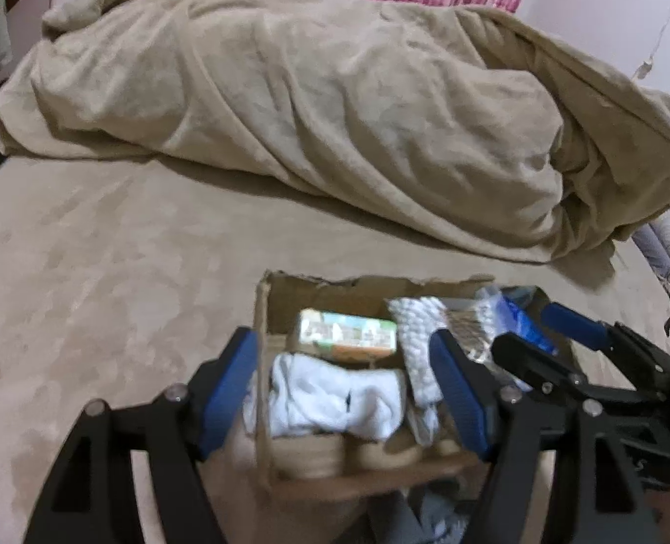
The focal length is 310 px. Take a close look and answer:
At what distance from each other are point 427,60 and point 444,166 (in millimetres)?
133

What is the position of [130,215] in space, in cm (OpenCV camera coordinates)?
(-19.9, -5.2, 24.4)

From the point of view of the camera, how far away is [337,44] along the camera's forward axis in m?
0.252

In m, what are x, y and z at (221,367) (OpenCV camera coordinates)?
(-0.037, 0.031, 0.091)

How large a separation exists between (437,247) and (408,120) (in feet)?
0.486

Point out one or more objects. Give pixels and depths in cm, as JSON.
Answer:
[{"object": "white cloth", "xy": [337, 398], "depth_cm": 17.0}, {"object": "open cardboard box", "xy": [264, 318], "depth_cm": 15.2}, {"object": "rumpled beige blanket", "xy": [344, 109], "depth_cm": 25.8}]

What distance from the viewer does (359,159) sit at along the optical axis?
278 mm

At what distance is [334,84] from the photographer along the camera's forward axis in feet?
0.813

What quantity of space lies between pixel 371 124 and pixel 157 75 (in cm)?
22.5

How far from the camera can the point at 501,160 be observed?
266 millimetres

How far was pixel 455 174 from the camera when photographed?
0.280 metres

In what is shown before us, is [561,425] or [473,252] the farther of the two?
[473,252]

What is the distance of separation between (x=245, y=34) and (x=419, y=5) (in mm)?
350

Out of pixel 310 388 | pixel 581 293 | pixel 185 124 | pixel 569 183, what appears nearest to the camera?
pixel 310 388

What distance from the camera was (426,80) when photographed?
259 millimetres

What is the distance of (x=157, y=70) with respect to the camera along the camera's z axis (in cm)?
21.5

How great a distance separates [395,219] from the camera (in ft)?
1.026

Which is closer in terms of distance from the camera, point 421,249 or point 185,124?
point 185,124
